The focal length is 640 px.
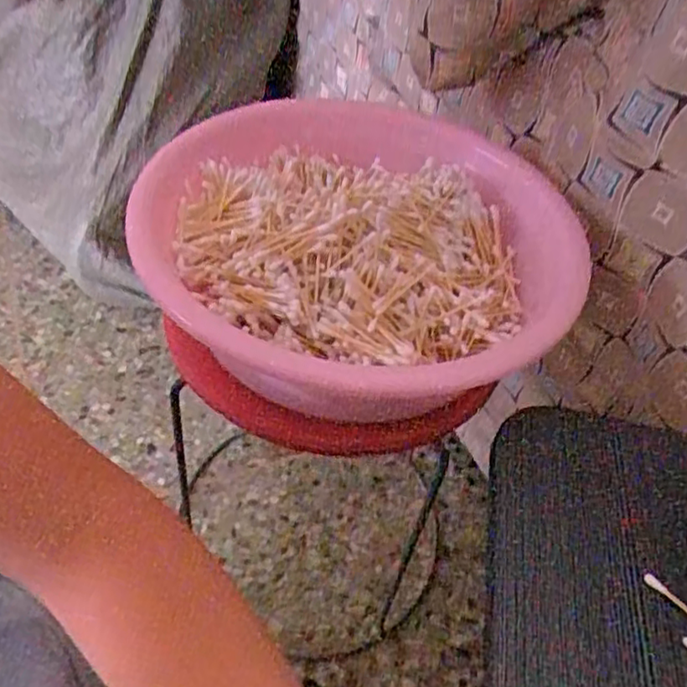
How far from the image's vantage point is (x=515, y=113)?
0.738 meters

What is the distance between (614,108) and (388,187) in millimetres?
181

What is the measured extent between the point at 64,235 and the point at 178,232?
610 millimetres

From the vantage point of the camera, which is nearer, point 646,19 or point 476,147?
point 646,19

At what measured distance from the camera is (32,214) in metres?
1.057

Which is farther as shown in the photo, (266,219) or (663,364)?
(663,364)

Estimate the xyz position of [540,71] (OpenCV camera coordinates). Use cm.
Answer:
(18.8, -25.9, 61.1)

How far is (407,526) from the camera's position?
906mm

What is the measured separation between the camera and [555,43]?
0.551 metres

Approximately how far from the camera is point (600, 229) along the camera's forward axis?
54.0cm

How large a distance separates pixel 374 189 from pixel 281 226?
3.45 inches

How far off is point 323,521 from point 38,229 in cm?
66.4

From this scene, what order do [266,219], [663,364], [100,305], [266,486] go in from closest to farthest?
[266,219] → [663,364] → [266,486] → [100,305]

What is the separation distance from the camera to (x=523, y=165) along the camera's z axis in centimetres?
58.3

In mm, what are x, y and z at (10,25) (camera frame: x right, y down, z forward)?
(-473, -452, 913)

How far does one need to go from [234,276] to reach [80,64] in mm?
620

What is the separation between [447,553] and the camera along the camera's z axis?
2.905 feet

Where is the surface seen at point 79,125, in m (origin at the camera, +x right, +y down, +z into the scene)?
(-0.385, -0.318, 0.936)

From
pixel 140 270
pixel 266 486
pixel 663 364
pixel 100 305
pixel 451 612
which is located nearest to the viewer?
pixel 140 270

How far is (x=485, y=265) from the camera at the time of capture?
53.3 cm

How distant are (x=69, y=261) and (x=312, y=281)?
0.671 meters

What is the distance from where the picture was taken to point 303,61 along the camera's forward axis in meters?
1.079

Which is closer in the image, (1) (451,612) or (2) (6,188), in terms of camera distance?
(1) (451,612)
